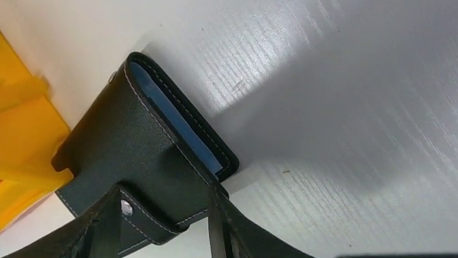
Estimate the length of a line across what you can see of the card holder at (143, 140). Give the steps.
True span ≈ 7.7 cm
Edges: (87, 113), (201, 218)
Span in the image = sqrt((201 - 87)^2 + (218 - 113)^2) = 155 px
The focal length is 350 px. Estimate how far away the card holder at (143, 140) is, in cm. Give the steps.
Distance from the camera = focal length * true span / span in the image = 350 * 7.7 / 155 = 17.4 cm
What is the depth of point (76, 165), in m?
0.193
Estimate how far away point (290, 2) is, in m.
0.121
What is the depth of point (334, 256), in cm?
15.5
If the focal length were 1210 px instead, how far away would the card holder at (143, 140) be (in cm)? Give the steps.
Distance from the camera = focal length * true span / span in the image = 1210 * 7.7 / 155 = 60.1 cm
